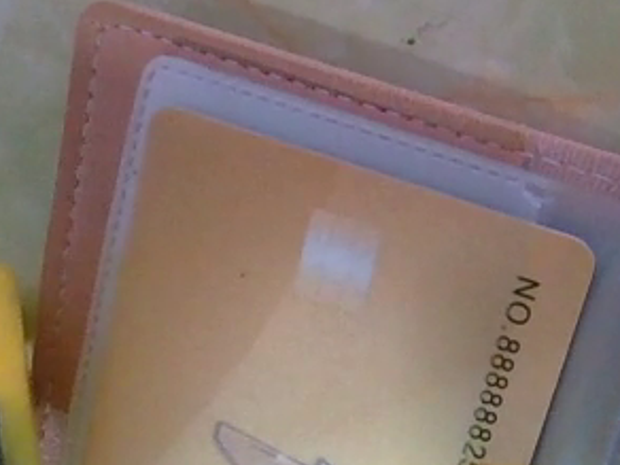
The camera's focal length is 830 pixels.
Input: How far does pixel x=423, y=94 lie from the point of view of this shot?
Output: 97 mm
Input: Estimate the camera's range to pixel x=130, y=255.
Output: 113 mm
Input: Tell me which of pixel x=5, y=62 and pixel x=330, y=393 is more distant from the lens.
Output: pixel x=5, y=62
